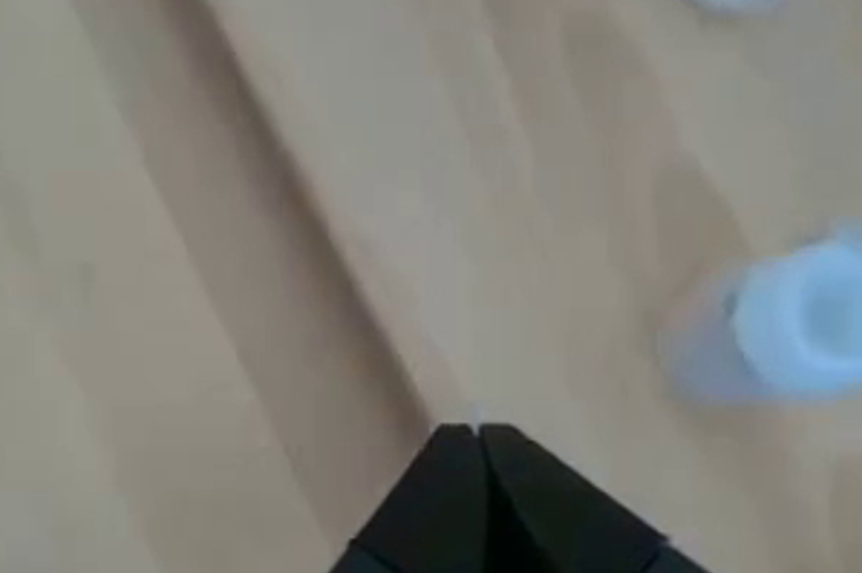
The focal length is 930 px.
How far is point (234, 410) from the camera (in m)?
0.282
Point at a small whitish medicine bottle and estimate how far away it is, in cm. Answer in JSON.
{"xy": [800, 329], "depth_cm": 19.8}
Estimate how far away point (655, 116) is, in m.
0.263
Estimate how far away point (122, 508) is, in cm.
27.4
